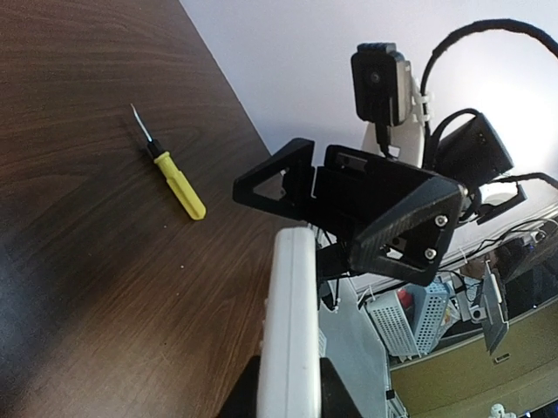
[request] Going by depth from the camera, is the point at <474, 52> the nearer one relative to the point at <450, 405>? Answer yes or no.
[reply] Yes
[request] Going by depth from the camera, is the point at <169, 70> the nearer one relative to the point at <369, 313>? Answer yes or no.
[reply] Yes
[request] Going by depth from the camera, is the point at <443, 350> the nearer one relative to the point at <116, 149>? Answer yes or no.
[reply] No
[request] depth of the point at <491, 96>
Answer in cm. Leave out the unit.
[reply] 54.5
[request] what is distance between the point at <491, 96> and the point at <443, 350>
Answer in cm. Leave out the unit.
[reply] 265.8
